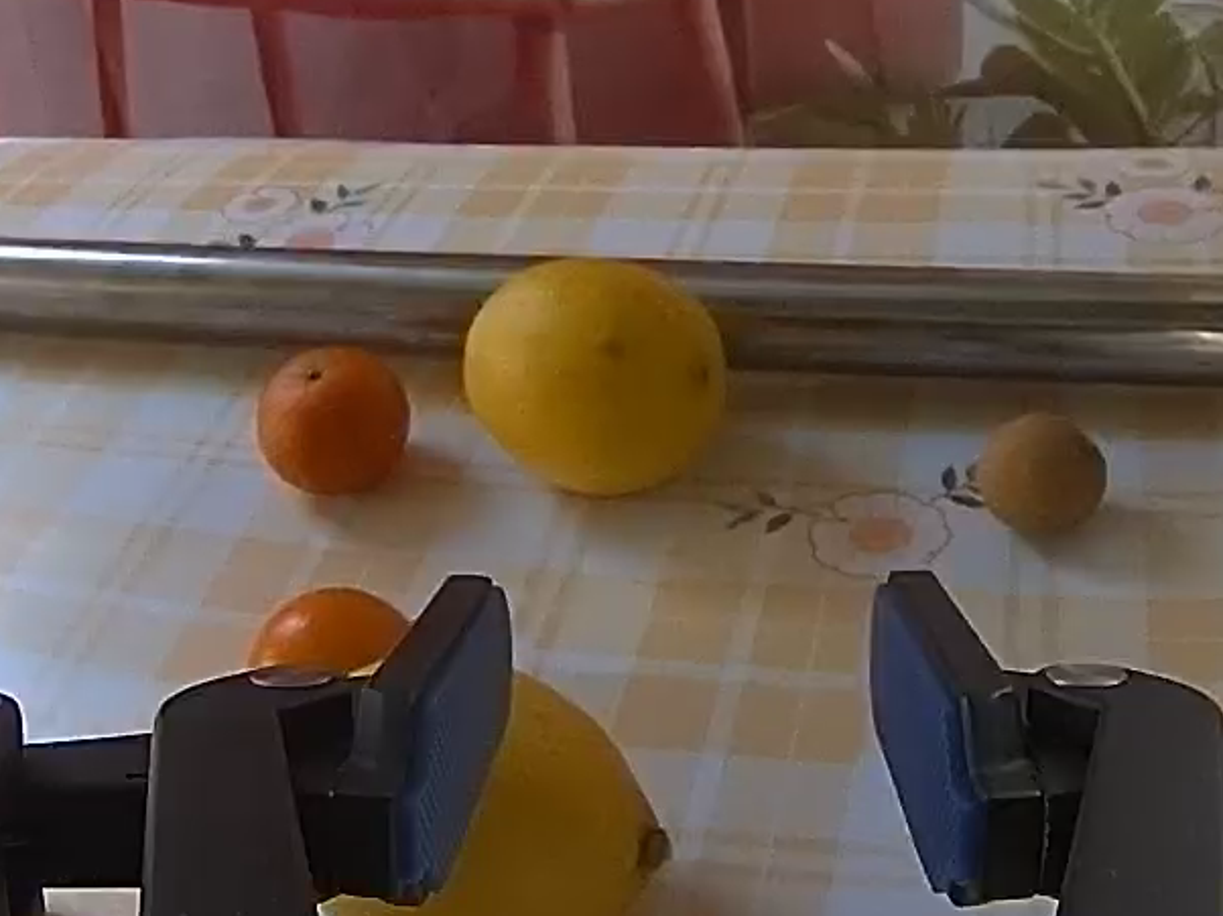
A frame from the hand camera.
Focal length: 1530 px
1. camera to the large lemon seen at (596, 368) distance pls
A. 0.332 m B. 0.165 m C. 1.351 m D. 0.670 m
A. 0.332 m
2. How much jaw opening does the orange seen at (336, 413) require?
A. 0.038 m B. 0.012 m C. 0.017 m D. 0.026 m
A. 0.038 m
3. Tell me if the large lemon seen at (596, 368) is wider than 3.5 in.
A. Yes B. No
B. No
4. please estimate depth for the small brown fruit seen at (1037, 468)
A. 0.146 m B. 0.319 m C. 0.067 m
B. 0.319 m
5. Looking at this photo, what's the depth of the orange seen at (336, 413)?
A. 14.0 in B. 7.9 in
A. 14.0 in
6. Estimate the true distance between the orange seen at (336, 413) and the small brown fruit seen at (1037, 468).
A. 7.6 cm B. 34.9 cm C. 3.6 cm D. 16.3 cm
D. 16.3 cm
